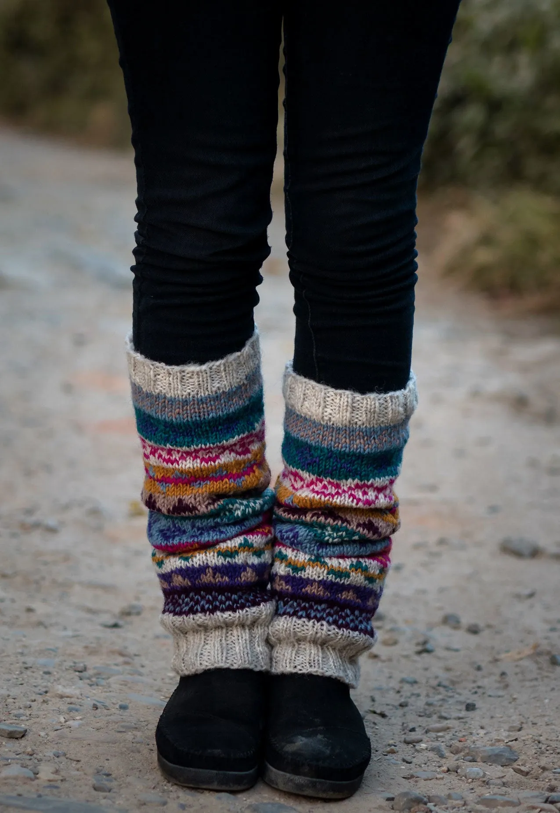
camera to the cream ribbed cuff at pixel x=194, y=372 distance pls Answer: About 1.40 meters
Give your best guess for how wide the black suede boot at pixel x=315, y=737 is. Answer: About 0.10 meters
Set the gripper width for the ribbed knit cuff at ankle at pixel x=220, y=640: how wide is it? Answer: About 0.10 meters
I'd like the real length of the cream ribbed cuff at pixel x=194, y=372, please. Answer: About 0.13 meters
